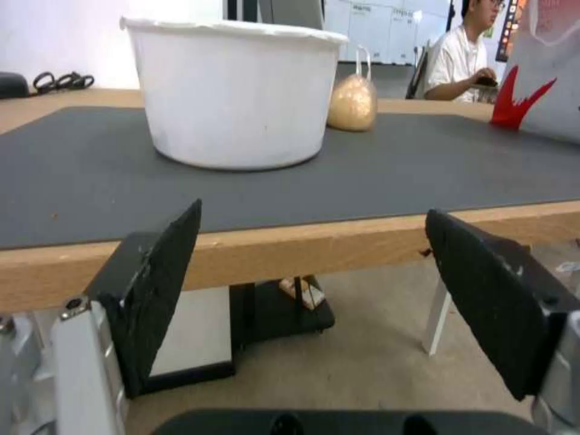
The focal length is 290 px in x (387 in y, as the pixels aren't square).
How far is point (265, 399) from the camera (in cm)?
102.6
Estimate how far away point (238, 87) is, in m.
0.244
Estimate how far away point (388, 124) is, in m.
0.533
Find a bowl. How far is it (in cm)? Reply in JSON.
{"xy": [232, 90], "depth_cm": 24.4}
